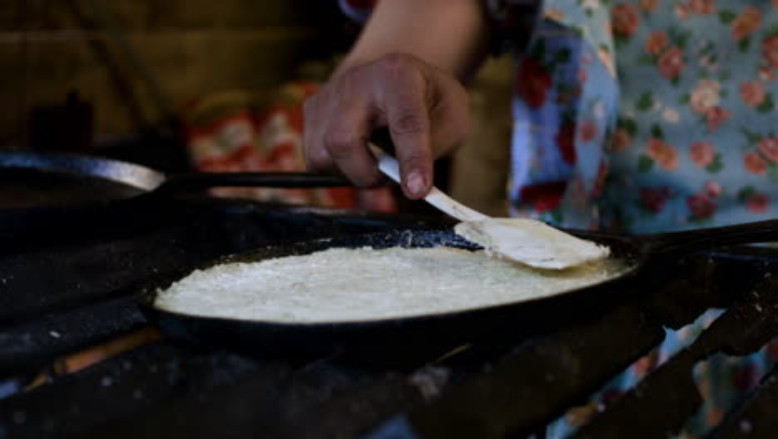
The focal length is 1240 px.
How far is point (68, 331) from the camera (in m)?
0.607
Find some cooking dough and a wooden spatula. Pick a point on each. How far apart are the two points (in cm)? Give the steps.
Cooking dough: at (368, 286), depth ≈ 62.9 cm
Wooden spatula: at (507, 230), depth ≈ 66.8 cm
Gap in the image plane ≈ 8.0 cm
Depth gap = 66.8 − 62.9 = 3.9 cm
Straight-line distance = √(gap in the image plane² + depth gap²) = √(8.0² + 3.9²) = 8.9 cm
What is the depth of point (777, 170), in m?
0.925
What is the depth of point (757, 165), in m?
0.932
